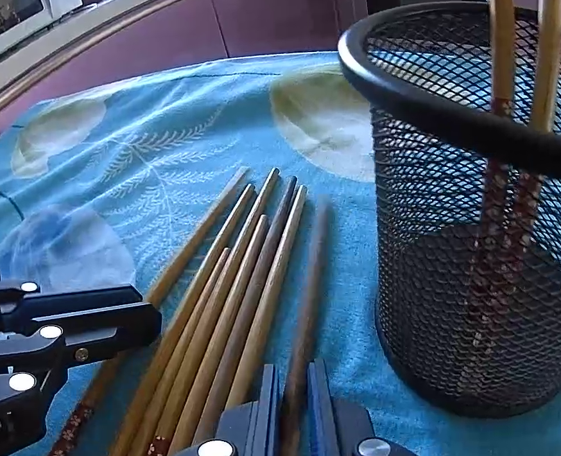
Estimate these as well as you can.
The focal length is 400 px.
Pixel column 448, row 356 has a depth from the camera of 9.4 cm.
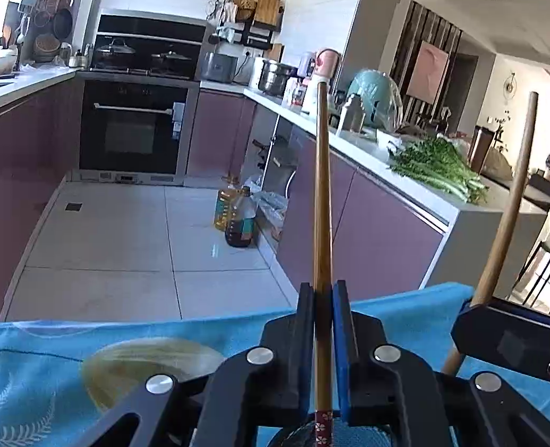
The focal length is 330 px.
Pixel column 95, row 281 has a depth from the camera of 137.1 cm.
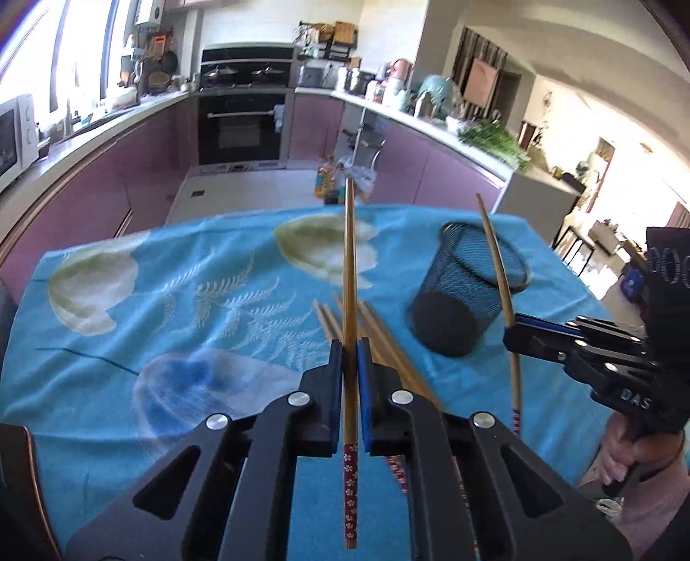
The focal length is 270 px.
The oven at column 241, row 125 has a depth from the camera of 188.5 cm.
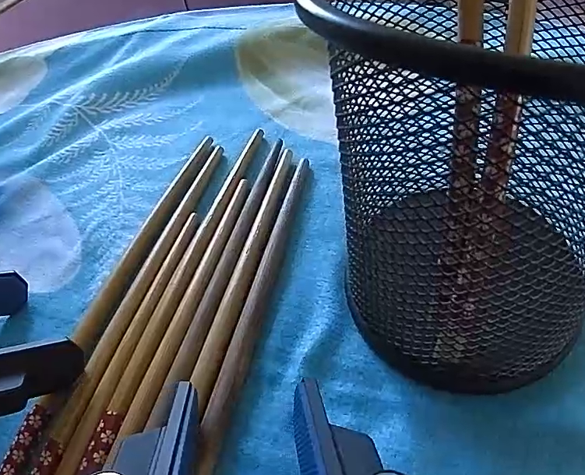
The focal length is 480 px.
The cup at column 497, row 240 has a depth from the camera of 8.9 cm.
